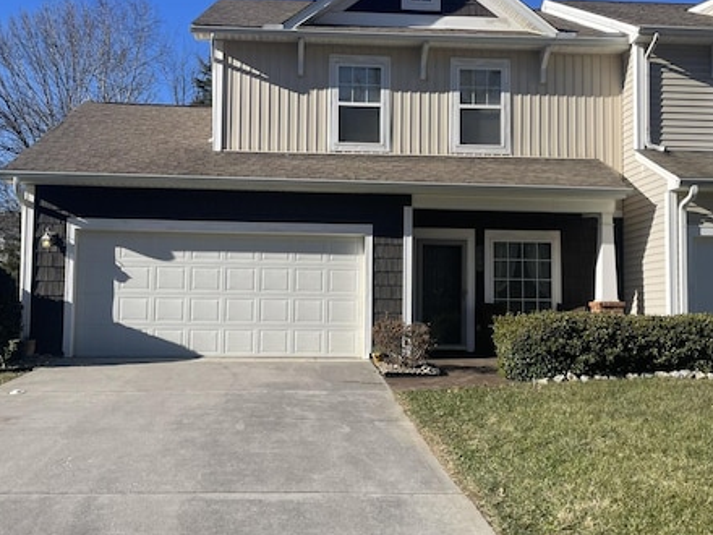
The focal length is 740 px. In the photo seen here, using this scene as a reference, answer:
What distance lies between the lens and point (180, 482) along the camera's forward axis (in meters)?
5.89

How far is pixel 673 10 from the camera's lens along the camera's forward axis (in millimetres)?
15746

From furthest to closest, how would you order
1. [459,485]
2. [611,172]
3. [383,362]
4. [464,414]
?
[611,172] → [383,362] → [464,414] → [459,485]

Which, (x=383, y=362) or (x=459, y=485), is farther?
(x=383, y=362)

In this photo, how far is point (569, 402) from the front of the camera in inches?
322

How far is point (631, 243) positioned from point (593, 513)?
31.5ft

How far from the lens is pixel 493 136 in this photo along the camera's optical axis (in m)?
13.8

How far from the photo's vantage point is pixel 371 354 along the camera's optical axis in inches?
481

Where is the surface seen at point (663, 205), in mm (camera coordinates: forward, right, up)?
(12174, 5076, 1032)

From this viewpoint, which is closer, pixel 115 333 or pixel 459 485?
pixel 459 485

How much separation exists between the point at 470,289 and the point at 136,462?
28.9ft

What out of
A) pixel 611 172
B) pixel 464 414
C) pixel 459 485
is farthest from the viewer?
pixel 611 172

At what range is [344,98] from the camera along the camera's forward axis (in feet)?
44.9

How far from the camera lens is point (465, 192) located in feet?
40.3

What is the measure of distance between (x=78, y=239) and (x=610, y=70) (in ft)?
33.3

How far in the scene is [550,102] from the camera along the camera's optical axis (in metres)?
13.9

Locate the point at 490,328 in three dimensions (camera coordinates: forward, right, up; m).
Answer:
(13.81, 2.50, -1.14)

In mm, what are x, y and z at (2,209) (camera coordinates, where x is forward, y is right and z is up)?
(27028, -12940, 2106)

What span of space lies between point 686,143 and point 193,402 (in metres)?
9.83

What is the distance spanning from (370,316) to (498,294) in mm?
3011

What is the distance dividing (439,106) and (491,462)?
8.79 m

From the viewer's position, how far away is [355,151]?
44.6 ft

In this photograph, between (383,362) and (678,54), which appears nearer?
(383,362)
